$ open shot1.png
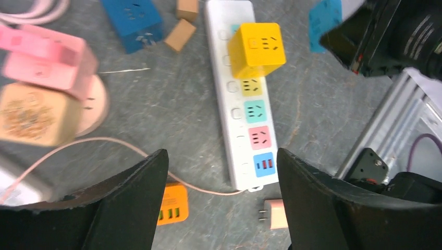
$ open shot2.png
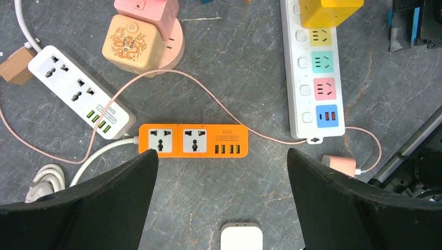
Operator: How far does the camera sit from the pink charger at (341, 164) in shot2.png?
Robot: approximately 34.8 cm
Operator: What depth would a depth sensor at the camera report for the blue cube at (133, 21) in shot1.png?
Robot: approximately 28.6 cm
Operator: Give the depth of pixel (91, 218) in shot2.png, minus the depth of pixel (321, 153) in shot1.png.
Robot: -34.3 cm
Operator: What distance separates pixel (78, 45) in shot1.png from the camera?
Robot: approximately 24.0 cm
